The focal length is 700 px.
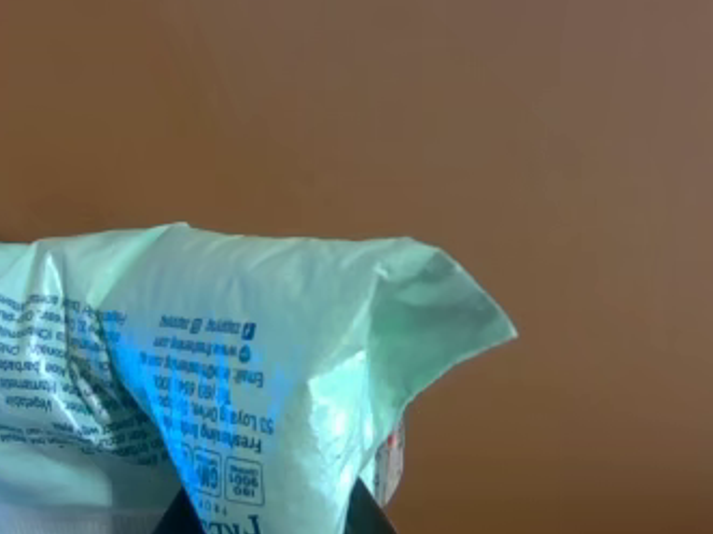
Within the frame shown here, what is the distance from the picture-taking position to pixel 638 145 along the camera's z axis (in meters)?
0.238

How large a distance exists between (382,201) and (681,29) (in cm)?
10.8

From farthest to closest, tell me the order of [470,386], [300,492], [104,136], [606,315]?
[470,386]
[606,315]
[104,136]
[300,492]

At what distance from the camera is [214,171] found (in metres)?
0.254

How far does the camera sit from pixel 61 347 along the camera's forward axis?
8.9 centimetres

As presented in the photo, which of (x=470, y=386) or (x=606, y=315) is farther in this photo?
(x=470, y=386)

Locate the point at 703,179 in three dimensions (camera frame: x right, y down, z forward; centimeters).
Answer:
(11.6, -3.0, 24.8)

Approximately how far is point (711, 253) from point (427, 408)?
0.157 metres

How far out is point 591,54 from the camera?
213mm

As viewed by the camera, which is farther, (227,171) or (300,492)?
(227,171)

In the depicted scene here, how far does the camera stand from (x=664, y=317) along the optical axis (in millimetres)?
305

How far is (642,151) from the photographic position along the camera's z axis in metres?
0.240

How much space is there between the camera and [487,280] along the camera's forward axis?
0.960ft

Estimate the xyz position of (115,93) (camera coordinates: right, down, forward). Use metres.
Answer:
(-0.082, -0.059, 0.229)

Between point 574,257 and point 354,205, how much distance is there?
0.087 meters

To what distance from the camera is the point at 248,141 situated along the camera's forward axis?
9.55 inches

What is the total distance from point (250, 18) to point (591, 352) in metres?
0.212

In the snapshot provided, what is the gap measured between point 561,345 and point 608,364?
0.027 metres

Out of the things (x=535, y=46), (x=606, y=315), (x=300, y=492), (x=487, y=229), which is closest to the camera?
(x=300, y=492)

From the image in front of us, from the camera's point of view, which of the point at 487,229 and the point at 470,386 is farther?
the point at 470,386

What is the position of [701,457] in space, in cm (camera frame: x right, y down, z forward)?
(17.9, 10.0, 39.0)

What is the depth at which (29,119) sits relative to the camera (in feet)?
0.781

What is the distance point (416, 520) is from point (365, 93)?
0.336 metres
